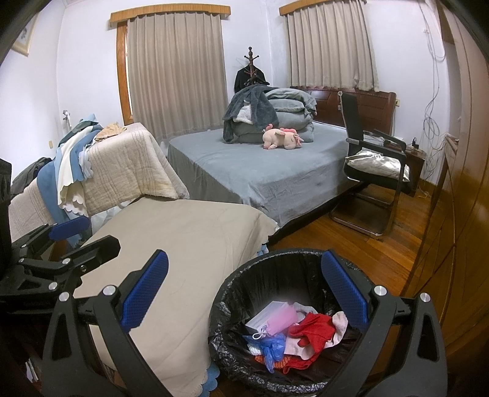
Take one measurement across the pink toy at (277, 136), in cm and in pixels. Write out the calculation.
Actual span ≈ 27.7 cm
Edge pixels: (262, 136), (299, 136)
Apparent span = 299 - 262 = 37 px
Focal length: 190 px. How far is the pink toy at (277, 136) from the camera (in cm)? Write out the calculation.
Distance = focal length * actual span / apparent span = 190 * 27.7 / 37 = 142.2 cm
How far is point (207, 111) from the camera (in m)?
2.59
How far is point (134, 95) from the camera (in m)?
1.88
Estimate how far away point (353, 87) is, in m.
1.79
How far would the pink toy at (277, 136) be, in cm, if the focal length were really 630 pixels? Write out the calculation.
Distance = focal length * actual span / apparent span = 630 * 27.7 / 37 = 471.6 cm
